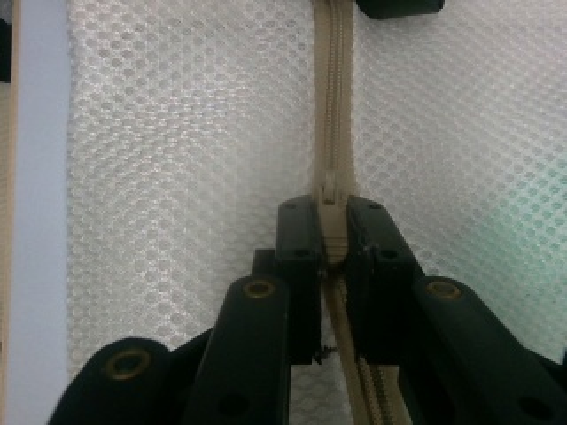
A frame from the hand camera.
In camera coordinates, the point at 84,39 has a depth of 11 cm.
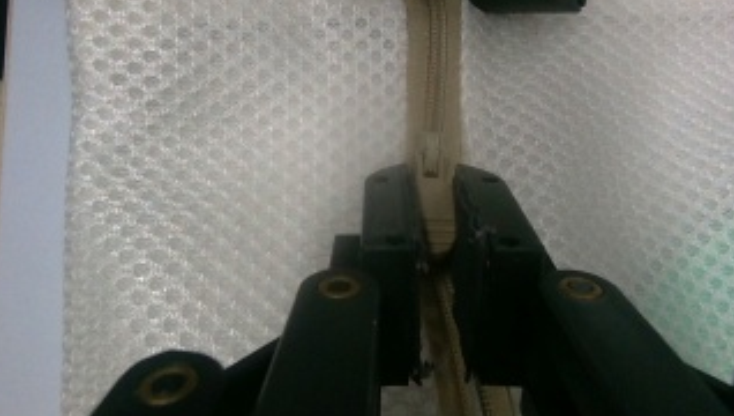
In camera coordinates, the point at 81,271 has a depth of 11 cm.
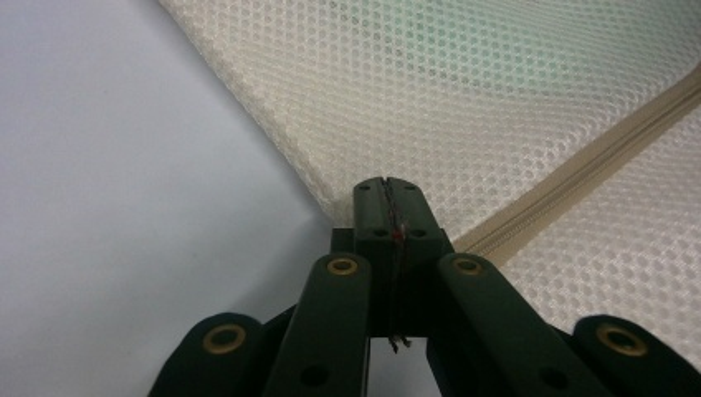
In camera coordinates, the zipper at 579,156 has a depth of 12 cm.
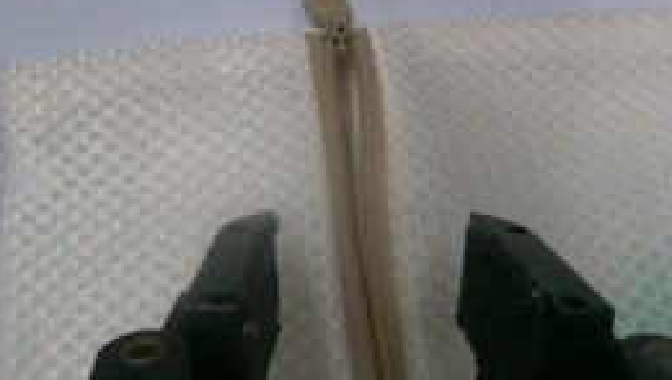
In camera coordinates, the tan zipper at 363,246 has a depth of 13 cm.
